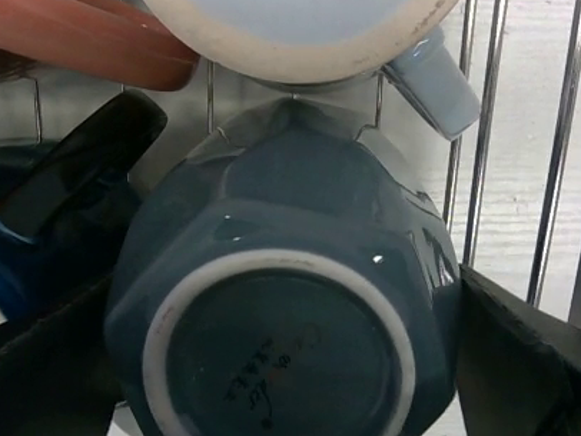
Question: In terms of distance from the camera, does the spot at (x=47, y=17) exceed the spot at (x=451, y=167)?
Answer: No

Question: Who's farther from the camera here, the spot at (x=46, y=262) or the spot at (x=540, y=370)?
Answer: spot at (x=46, y=262)

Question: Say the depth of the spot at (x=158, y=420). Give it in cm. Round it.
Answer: 10

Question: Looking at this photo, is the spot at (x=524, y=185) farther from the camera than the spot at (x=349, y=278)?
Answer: Yes

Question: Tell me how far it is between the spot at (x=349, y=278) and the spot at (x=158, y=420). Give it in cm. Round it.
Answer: 4

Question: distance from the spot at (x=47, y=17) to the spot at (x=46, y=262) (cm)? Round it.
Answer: 6

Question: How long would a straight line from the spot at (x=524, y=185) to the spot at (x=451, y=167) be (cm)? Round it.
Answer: 3

